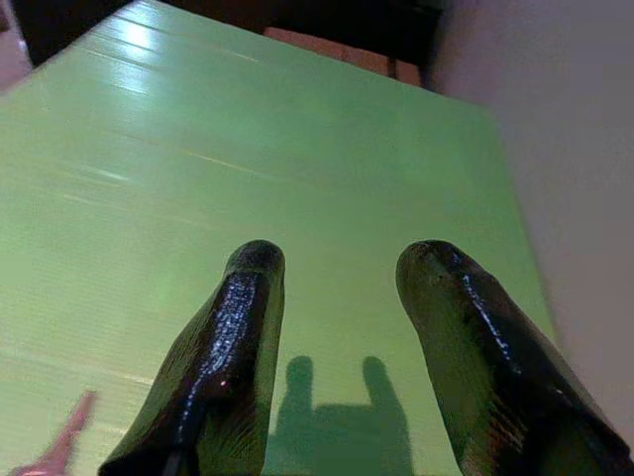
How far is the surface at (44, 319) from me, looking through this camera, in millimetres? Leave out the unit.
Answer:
203
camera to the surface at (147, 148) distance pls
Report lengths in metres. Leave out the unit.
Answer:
0.308
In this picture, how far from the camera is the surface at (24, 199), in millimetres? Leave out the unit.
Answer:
248
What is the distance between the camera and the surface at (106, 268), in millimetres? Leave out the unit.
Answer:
231
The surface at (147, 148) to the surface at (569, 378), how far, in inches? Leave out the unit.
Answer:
12.3
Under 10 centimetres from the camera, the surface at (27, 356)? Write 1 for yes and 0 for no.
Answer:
0
